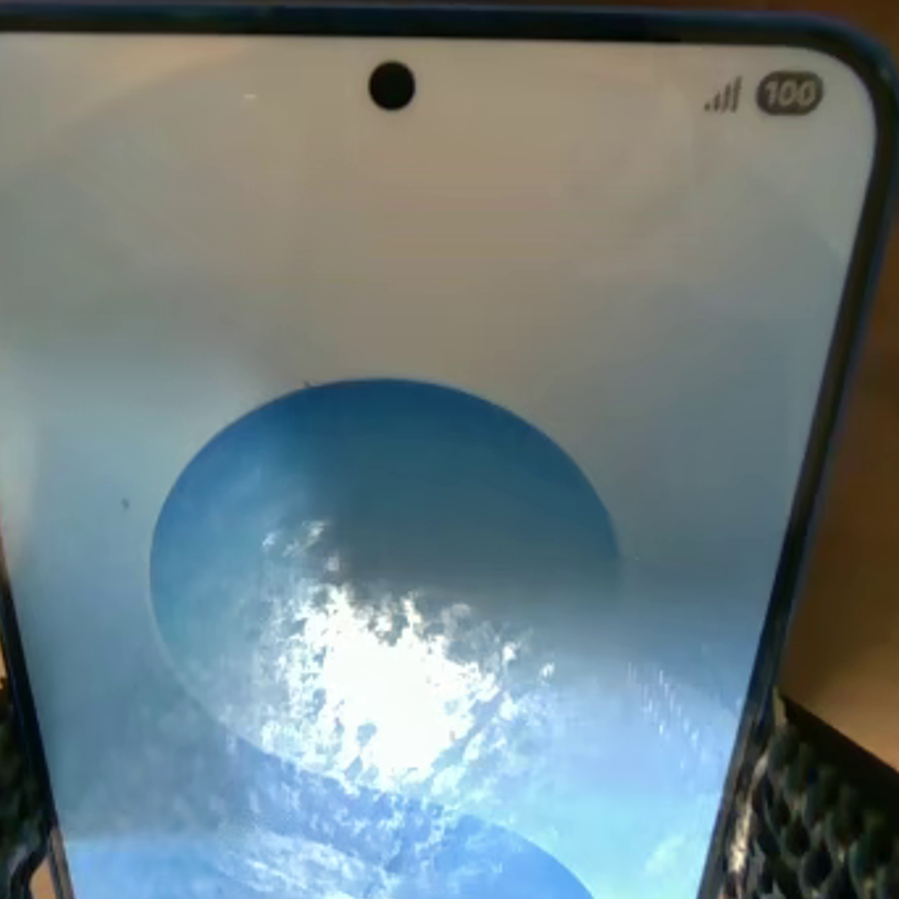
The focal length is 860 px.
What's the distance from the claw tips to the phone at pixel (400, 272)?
The phone at pixel (400, 272) is 0.055m away.
